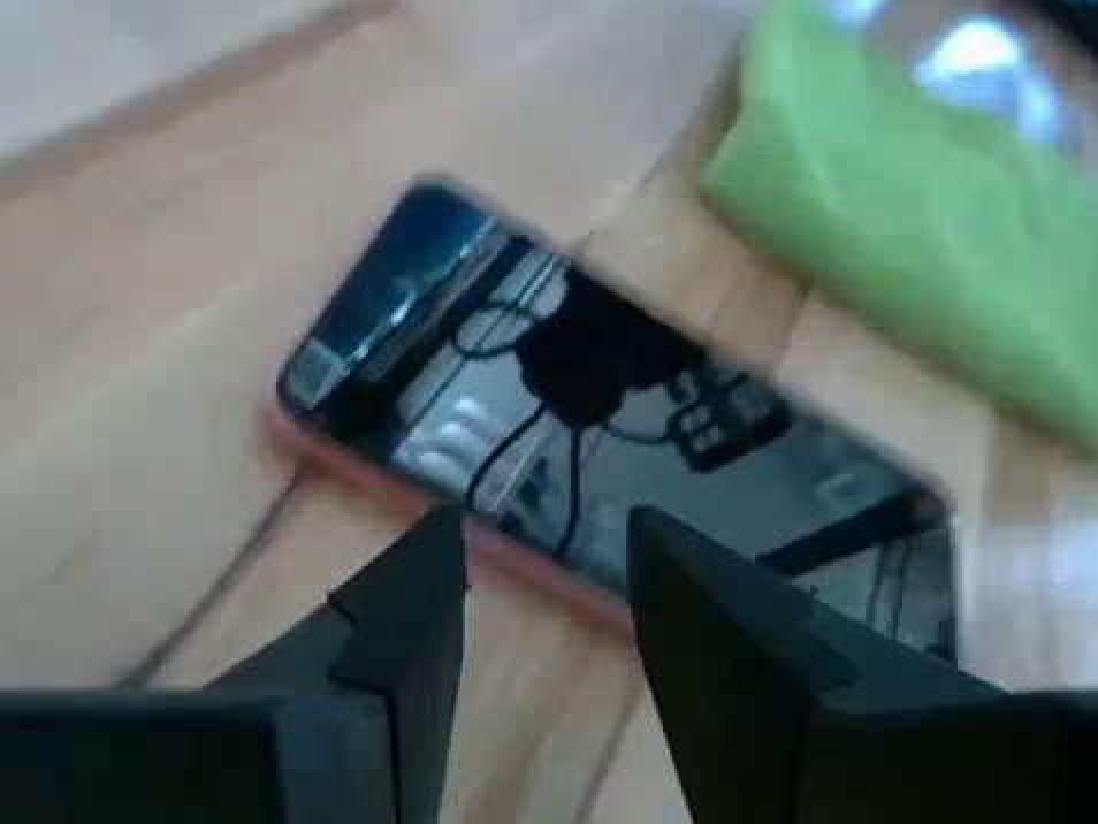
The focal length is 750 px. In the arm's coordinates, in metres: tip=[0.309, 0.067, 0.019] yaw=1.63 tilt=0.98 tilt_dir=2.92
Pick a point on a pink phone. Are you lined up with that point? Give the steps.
Pink phone: at (496, 394)
Where the gripper would land if it went straight down: (477, 608)
Gap right in the image: about -0.001 m
Gap up in the image: about 0.040 m
Image right, in the arm's axes = (cos(yaw), sin(yaw)) = (cos(1.63), sin(1.63)) = (-0.059, 0.998)
Image up, in the arm's axes = (-sin(yaw), cos(yaw)) = (-0.998, -0.059)
Move = gap right * image right + gap up * image up = -0.001 * (-0.059, 0.998) + 0.040 * (-0.998, -0.059) = (-0.040, -0.003) m
Goal = tip + move = (0.309, 0.067) + (-0.040, -0.003) = (0.269, 0.064) m
Length of the move = sqrt((-0.040)^2 + (-0.003)^2) = 0.040 m
Lined up (within 0.02 m)? 0.040 >= 0.02, so no
